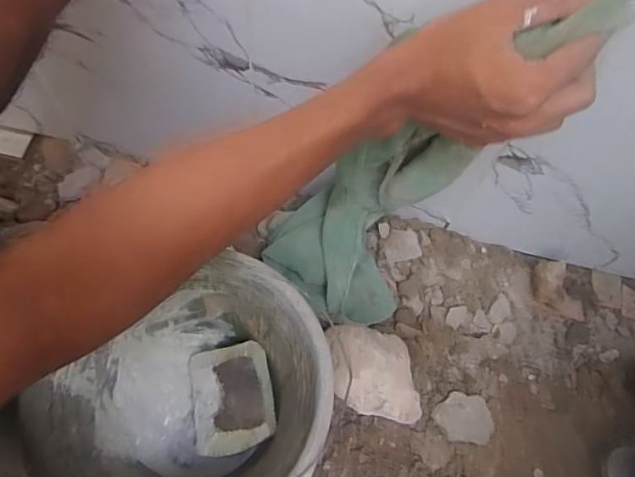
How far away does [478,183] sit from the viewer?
560 mm

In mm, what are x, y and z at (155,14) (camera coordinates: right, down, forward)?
(-144, -199, 439)

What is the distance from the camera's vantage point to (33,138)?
2.231 feet

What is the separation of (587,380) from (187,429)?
488 millimetres

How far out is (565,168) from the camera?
19.96 inches

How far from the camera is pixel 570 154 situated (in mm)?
488

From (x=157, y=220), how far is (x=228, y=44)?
227 millimetres

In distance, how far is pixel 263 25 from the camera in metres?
0.426

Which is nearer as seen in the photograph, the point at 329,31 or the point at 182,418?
the point at 329,31

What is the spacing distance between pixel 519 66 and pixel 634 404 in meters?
0.516

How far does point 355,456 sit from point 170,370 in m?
0.230

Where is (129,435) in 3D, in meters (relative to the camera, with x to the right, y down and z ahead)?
(-0.198, 0.207, 0.517)

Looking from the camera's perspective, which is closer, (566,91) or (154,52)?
(566,91)

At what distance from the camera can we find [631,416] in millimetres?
627

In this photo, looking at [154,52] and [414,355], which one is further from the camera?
[414,355]

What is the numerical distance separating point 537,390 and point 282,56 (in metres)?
0.496

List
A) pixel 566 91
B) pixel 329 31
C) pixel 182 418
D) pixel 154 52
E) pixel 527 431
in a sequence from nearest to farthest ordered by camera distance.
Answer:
pixel 566 91, pixel 329 31, pixel 154 52, pixel 182 418, pixel 527 431

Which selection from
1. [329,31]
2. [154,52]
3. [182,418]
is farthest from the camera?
[182,418]

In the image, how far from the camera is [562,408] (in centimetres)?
62.2

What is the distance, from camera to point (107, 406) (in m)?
0.504

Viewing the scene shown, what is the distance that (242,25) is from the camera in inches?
16.99

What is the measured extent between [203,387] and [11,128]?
46.2 centimetres

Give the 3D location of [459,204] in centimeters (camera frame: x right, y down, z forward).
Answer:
(17.1, -4.1, 61.3)
